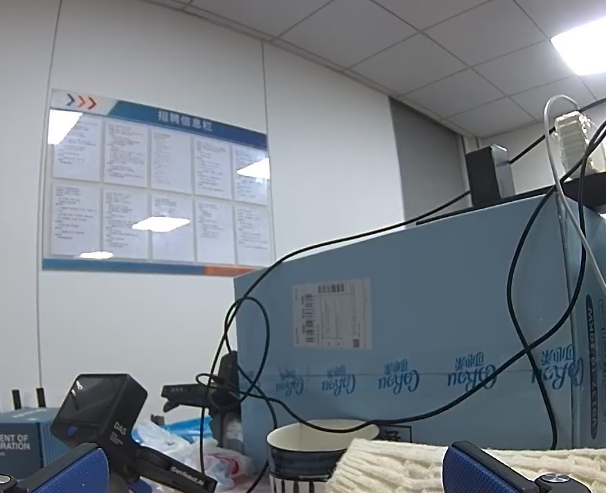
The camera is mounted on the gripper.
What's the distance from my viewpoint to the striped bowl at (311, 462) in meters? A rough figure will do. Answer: Around 0.4 meters
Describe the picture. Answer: An indoor room seen from a low angle, with a large blue box draped in black cables, a cup, some cream knitted fabric and a wall display behind.
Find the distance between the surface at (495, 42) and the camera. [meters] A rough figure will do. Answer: Around 3.0 meters
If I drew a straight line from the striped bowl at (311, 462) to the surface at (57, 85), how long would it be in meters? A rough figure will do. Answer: Around 2.1 meters
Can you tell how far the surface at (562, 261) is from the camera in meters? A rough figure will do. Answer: Around 0.4 meters
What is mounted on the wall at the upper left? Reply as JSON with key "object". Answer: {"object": "notice board"}
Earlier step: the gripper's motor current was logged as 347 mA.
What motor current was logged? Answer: The logged motor current was 347 mA.
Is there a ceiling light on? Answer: Yes, a ceiling light is on.
